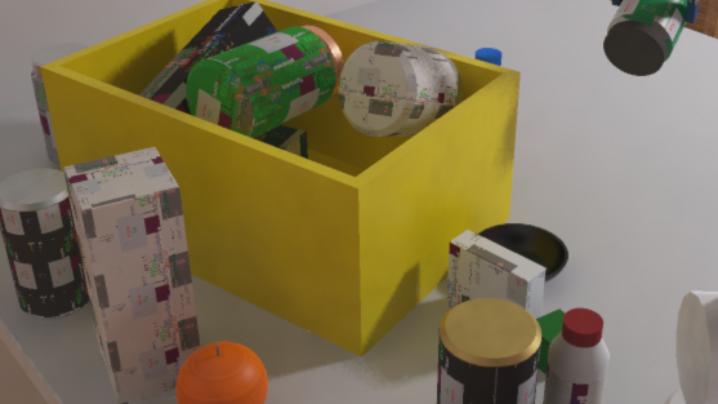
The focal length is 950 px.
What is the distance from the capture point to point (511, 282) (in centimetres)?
79.8

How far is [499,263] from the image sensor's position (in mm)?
804

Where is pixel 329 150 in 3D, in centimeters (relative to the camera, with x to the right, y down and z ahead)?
(-3.4, -6.0, 109.9)

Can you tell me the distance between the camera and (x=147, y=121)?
2.812ft

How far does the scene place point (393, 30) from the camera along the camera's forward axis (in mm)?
1427

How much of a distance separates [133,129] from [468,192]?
314 millimetres

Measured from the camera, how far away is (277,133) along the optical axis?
3.501 ft

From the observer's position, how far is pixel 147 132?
0.864 meters

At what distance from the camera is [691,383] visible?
2.164 feet

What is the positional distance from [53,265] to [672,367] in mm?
539

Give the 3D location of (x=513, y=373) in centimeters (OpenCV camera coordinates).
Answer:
(10.8, 11.9, 65.9)

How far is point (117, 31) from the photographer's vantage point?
1.275m

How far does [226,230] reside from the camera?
85.8 centimetres

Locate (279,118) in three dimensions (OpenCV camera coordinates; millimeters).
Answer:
(-75, -79, 895)
